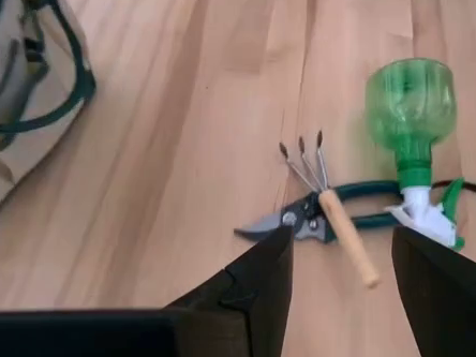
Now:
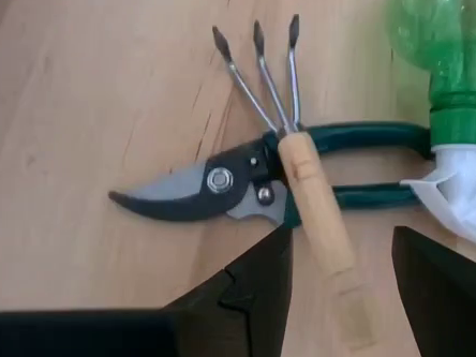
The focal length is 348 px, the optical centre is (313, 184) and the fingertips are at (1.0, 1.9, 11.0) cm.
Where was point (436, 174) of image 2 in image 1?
[404, 204]
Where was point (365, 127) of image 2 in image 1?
[364, 184]
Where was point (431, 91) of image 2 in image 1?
[396, 161]
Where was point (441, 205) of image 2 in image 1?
[407, 220]
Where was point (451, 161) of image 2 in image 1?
[410, 196]
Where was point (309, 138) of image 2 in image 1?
[334, 192]
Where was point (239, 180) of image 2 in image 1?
[299, 218]
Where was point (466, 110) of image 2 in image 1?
[415, 169]
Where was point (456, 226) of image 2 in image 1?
[419, 232]
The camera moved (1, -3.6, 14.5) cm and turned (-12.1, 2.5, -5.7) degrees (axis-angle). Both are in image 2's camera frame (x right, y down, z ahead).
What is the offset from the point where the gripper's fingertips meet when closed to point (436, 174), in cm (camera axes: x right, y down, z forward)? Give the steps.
Match in image 1: (404, 204)
Lens distortion: small
With the camera's turn undone = (404, 204) rotated by (12.1, -2.5, 5.7) degrees = (390, 139)
Parallax in x = 390 − 436 = -46 px
Pixels from centre = 390 − 313 = 77 px
Depth = (focal length × move right − pixels from centre × move ahead) / parallax = (348 × 1 − 77 × 14.5) / (-46) = (348 − 1116.5) / (-46) = -768.5 / (-46) = 16.7 cm
Right of the camera = (x − centre x) × depth / focal length = (436 − 313) × 16.7 / 348 = 5.9 cm
Down from the camera = (y − centre y) × depth / focal length = (174 − 184) × 16.7 / 348 = -0.5 cm
From the fingertips = (right, down, depth) − fingertips = (5.9, -0.5, 16.7) − (1.0, 1.9, 11.0) = (4.9, -2.4, 5.7) cm
Would the fingertips close on that exact spot? no
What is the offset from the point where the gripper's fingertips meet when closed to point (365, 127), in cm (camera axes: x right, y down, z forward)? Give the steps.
Match in image 1: (364, 184)
Lens distortion: small
With the camera's turn undone = (364, 184) rotated by (12.1, -2.5, 5.7) degrees = (353, 114)
Parallax in y = 114 − 127 = -13 px
Pixels from centre = 114 − 184 = -70 px
Depth = (focal length × move down − pixels from centre × move ahead) / parallax = (348 × (-3.6) − (-70) × 14.5) / (-13) = (-1252.8 − (-1015)) / (-13) = -237.8 / (-13) = 18.3 cm
Right of the camera = (x − centre x) × depth / focal length = (365 − 313) × 18.3 / 348 = 2.7 cm
Down from the camera = (y − centre y) × depth / focal length = (127 − 184) × 18.3 / 348 = -3.0 cm
From the fingertips = (right, down, depth) − fingertips = (2.7, -3.0, 18.3) − (1.0, 1.9, 11.0) = (1.7, -4.9, 7.3) cm
Would the fingertips close on that exact spot? no
